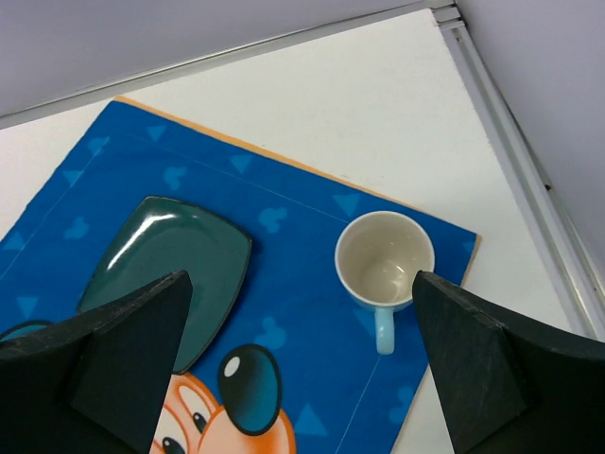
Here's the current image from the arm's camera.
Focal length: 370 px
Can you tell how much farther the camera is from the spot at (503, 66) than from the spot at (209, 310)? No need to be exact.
Around 7 centimetres, I think.
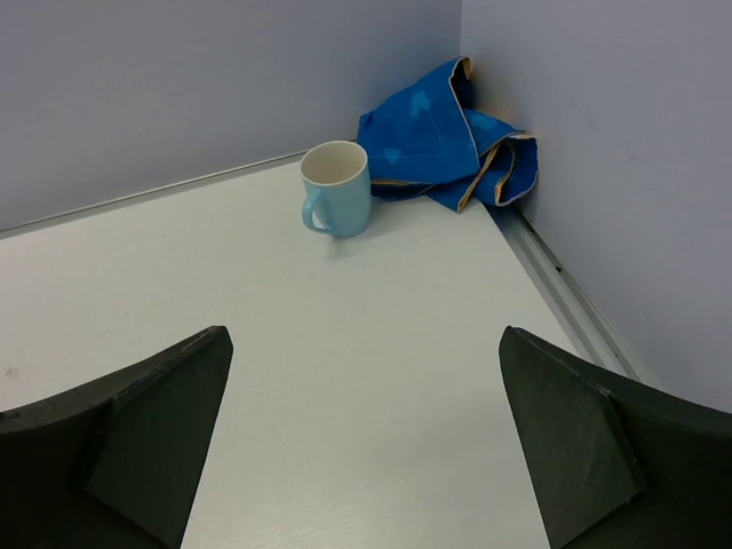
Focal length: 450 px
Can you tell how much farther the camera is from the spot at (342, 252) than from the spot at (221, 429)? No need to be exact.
Around 13 centimetres, I think.
